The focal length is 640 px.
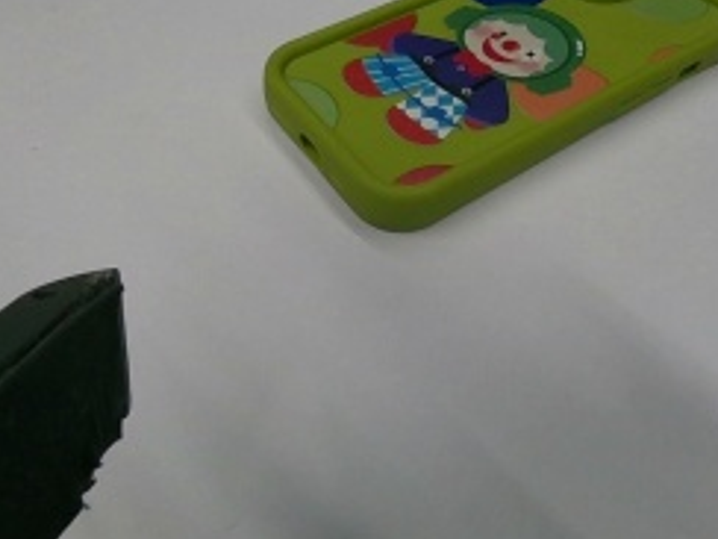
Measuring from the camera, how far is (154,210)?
178mm

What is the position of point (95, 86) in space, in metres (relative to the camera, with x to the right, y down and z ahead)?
(-0.086, -0.060, 0.207)

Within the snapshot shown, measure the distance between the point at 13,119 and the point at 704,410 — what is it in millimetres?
210

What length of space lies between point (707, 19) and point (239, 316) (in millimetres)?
177

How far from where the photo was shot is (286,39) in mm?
219

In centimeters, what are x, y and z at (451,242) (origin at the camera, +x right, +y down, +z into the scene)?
(2.5, -0.7, 16.9)

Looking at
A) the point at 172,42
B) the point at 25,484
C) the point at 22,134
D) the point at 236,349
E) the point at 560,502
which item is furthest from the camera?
the point at 172,42

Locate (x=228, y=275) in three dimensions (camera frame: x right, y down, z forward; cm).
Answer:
(-3.4, 0.1, 16.5)

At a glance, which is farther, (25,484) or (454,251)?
(454,251)

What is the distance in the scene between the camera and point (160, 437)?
142 millimetres

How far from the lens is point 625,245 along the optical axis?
16.7 centimetres

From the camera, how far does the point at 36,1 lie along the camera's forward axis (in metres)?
0.235

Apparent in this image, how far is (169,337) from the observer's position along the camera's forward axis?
15.5cm

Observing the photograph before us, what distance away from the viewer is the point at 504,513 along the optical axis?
0.131 m

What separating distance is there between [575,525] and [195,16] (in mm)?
201

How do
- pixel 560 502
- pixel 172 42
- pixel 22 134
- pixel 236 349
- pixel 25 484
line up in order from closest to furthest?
pixel 25 484 < pixel 560 502 < pixel 236 349 < pixel 22 134 < pixel 172 42

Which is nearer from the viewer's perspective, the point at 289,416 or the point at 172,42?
the point at 289,416

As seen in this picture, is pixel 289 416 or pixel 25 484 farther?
pixel 289 416

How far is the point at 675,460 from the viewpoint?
0.444 feet

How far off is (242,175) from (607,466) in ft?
0.395

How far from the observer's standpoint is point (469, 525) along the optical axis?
0.130 meters

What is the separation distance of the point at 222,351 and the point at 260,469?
0.030m
